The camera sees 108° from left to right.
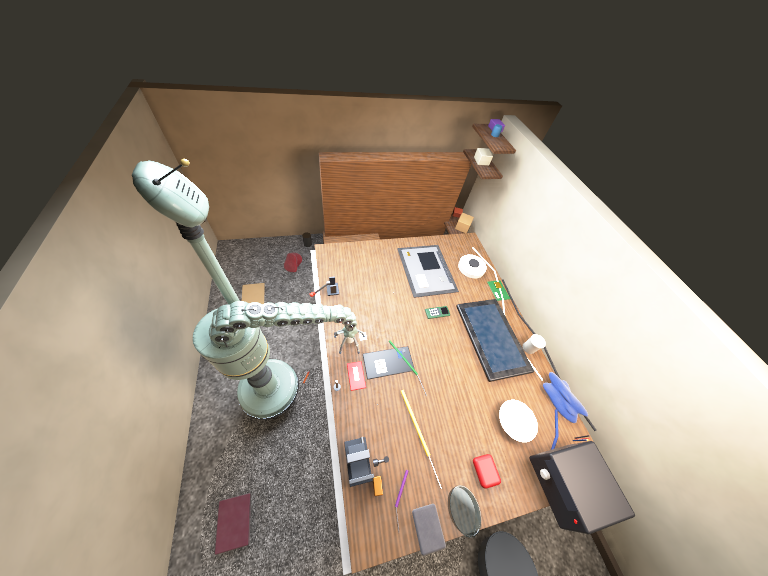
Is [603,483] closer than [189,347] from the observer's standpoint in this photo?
Yes

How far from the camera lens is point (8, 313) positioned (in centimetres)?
100.6

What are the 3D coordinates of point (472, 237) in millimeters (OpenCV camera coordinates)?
(870, -496, 2723)

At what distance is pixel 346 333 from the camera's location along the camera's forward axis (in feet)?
5.54

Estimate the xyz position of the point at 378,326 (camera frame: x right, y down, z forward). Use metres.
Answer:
(-0.040, 0.283, 2.034)

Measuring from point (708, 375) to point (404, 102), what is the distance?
276.0 centimetres

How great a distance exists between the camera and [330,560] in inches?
71.89

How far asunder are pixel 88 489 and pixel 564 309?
294.1 cm

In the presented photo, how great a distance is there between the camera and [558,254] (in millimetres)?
2120

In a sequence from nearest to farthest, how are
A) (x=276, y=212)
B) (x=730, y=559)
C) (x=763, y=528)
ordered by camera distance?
(x=763, y=528)
(x=730, y=559)
(x=276, y=212)

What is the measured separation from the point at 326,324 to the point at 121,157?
1646mm

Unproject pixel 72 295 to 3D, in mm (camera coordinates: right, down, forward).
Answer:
(-1431, 34, 1273)

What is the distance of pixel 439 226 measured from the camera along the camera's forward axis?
10.557 feet

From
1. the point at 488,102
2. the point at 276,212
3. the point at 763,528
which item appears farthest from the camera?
the point at 276,212

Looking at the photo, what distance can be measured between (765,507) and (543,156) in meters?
2.24

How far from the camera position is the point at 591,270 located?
1.88m

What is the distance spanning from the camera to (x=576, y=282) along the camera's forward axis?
6.555 feet

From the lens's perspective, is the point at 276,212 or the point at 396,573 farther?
the point at 276,212

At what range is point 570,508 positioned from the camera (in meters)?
1.38

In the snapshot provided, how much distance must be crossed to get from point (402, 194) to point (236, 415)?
243.7 cm

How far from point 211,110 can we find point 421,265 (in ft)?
6.92

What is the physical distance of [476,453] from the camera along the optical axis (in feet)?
5.35

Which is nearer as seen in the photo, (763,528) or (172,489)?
(763,528)
